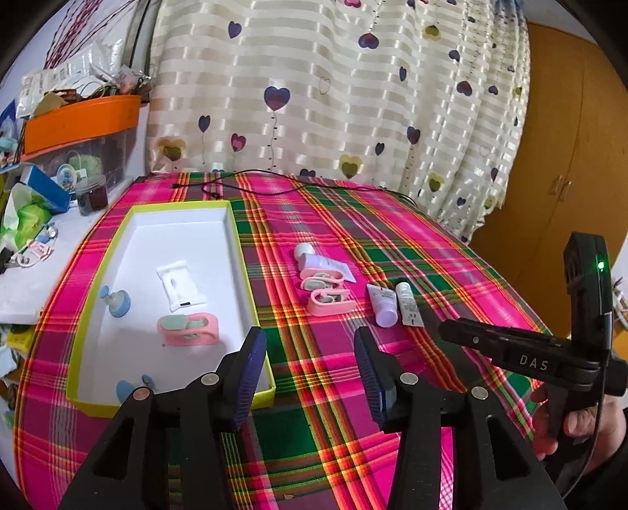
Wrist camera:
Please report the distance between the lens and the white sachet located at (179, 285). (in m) Roughly 0.210 m from the viewpoint.
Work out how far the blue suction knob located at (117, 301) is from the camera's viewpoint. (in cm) 16.4 cm, roughly.
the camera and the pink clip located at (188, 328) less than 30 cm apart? Yep.
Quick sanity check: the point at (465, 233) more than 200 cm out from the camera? Nope.
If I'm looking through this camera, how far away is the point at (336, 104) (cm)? Somewhere near 55.4 cm.
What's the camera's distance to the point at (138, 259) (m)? Depth: 0.236 m.
